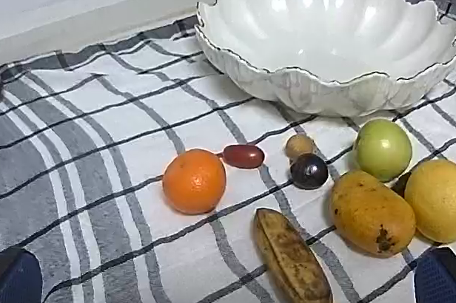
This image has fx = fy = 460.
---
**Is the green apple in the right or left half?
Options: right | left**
right

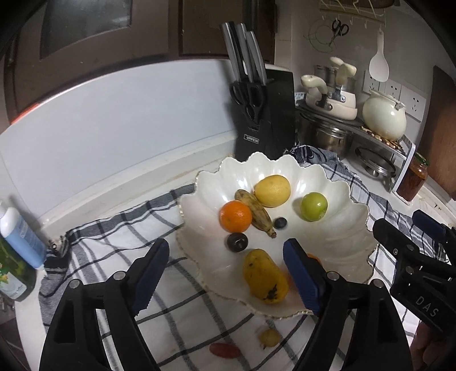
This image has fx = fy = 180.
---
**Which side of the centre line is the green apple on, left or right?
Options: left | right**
right

